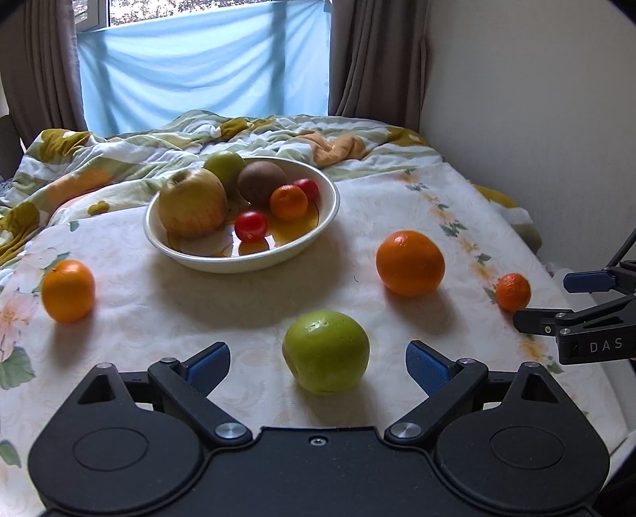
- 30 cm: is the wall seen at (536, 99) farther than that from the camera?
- Yes.
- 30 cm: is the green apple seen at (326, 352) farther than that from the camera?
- No.
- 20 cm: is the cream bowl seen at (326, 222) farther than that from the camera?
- Yes.
